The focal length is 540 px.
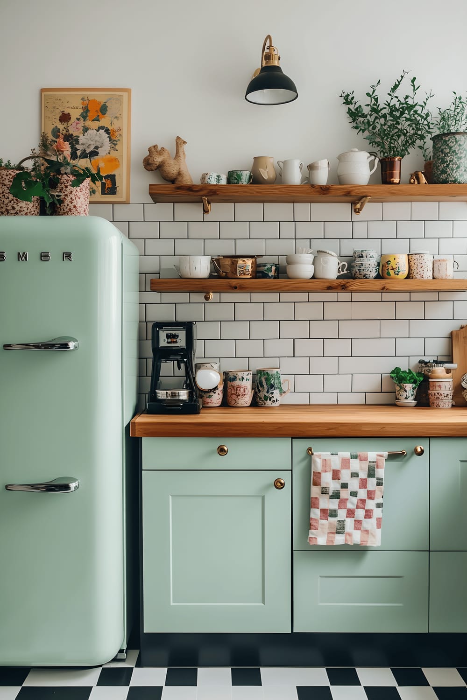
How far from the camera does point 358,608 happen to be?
2066 mm

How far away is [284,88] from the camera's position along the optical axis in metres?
2.24

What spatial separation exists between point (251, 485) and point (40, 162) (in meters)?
1.72

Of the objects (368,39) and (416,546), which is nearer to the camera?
(416,546)

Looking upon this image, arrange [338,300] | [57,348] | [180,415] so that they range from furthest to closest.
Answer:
[338,300], [180,415], [57,348]

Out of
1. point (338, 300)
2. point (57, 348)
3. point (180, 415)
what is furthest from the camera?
point (338, 300)

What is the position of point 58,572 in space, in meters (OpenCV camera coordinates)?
(-0.64, 0.81, 1.95)

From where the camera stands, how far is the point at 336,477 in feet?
6.64

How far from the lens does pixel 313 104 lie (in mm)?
2568

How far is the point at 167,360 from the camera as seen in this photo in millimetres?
2352

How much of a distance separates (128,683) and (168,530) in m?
0.57

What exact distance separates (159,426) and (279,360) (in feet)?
2.58

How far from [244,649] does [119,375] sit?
1170mm

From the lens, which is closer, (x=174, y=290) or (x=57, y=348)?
(x=57, y=348)

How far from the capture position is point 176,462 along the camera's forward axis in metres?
2.07

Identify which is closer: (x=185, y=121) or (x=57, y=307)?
(x=57, y=307)

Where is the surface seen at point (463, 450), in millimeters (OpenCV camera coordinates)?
(885, 387, 2062)

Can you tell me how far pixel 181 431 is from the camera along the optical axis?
6.73ft

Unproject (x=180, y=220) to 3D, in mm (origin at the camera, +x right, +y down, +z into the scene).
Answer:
(-253, -624, 2584)

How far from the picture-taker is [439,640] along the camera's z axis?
2.08 metres

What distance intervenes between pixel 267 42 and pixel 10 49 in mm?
1218

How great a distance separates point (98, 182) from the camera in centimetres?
251

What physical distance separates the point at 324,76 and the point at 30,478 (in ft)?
7.25
